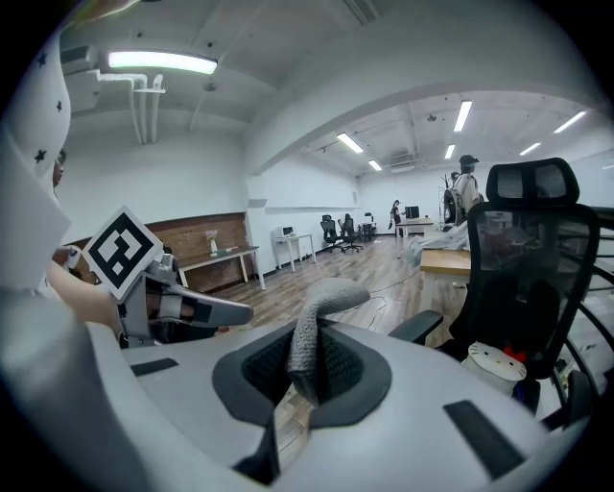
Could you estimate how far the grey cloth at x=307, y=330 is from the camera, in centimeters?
The grey cloth at x=307, y=330 sits about 8.1 centimeters away.

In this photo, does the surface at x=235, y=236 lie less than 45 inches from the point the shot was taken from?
no

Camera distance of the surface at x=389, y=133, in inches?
Maybe 125.3 inches.

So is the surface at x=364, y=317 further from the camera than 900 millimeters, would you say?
yes

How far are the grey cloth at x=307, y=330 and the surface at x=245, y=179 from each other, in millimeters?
Just about 3084 millimeters.

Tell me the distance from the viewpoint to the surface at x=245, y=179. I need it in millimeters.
Somewhere near 2541 millimeters.

